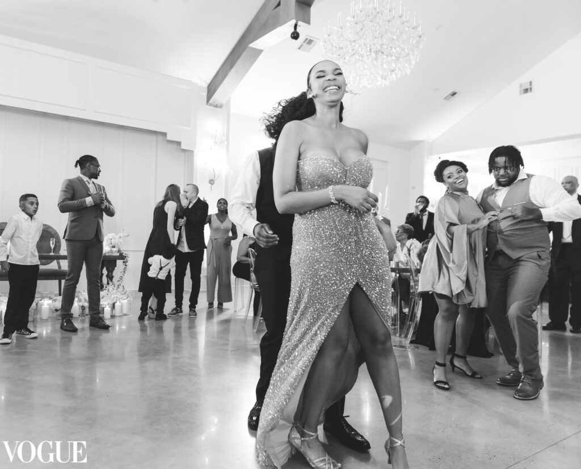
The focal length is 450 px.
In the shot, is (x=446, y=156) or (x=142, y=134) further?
(x=446, y=156)

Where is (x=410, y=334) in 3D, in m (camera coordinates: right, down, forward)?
(1.05, 0.87, 3.96)

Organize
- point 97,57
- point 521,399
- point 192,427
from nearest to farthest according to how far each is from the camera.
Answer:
point 192,427
point 521,399
point 97,57

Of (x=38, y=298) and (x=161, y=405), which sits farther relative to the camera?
(x=38, y=298)

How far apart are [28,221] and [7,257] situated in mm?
336

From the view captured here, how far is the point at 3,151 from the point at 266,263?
6033 millimetres

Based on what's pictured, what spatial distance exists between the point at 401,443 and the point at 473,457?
0.45m

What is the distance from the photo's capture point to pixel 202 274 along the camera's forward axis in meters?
7.91

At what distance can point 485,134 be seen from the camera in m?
10.2

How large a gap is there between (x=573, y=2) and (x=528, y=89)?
6.33ft

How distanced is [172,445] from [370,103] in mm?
8526

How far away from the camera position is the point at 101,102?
6852 millimetres

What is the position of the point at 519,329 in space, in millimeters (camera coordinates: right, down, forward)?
(1308, 543, 2592)

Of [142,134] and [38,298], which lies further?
[142,134]

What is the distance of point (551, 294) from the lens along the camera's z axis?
5.20m

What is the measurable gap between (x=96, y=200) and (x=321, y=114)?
3015 millimetres

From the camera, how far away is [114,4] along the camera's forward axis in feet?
19.7

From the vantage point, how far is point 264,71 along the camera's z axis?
7914 mm

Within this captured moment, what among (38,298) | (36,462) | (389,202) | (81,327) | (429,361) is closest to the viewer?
(36,462)

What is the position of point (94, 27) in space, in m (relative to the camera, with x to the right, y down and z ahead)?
(-2.76, -2.91, 6.38)

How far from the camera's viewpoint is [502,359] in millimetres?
3617

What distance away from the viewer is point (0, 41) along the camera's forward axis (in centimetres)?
606

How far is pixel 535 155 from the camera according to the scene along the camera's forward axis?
34.4ft
